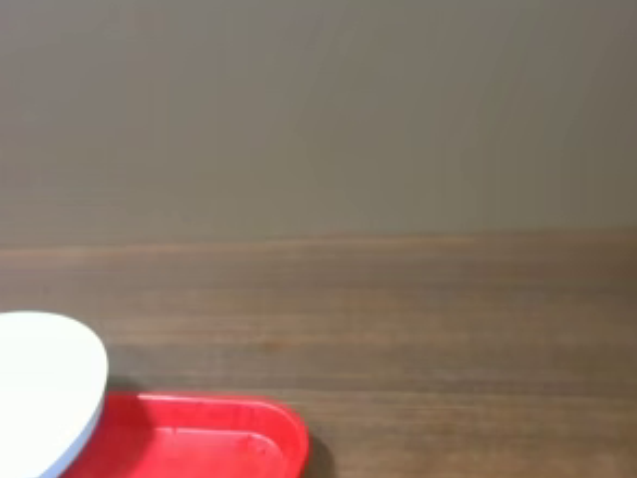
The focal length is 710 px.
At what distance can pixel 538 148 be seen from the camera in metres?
0.55

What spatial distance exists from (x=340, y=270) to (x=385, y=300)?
67mm

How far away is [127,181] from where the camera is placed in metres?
0.65

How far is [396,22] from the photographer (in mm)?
537

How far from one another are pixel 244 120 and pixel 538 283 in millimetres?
274

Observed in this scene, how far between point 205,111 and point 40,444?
30.5 cm

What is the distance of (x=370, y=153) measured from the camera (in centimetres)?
58.8

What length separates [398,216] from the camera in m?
0.61

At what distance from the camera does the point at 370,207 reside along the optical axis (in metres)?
0.61

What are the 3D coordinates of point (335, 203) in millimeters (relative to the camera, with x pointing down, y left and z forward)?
(-31, -17, 615)

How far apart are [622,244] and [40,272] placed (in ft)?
1.64

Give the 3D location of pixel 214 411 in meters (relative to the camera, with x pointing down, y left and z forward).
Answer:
(0.097, 0.057, 0.402)

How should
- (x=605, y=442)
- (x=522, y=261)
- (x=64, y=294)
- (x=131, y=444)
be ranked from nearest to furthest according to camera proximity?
(x=605, y=442) → (x=131, y=444) → (x=522, y=261) → (x=64, y=294)

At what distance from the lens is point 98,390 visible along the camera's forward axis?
1.302 ft

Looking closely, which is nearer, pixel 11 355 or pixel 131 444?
pixel 131 444

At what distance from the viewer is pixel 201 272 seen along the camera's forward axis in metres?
0.60

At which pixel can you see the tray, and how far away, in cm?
(220, 468), 37.3 cm

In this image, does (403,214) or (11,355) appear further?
(403,214)
